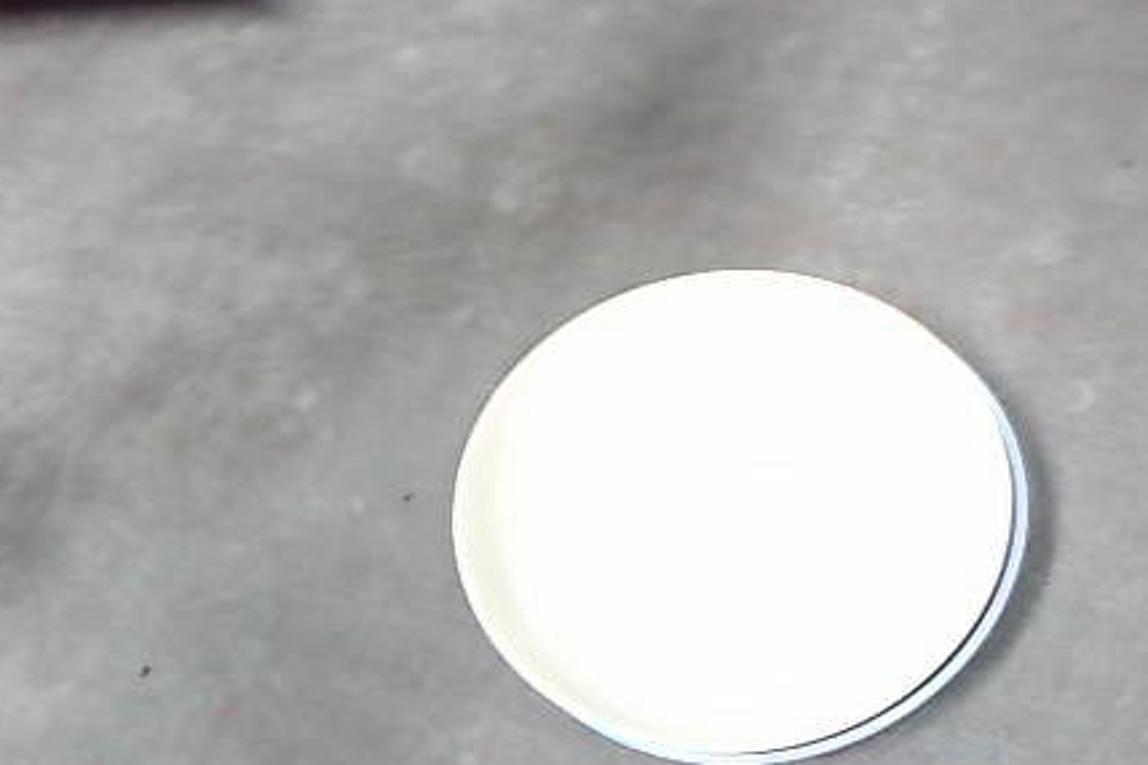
### Can the hand, opened 100 mm, get around the white plate at <742, 490>?
no

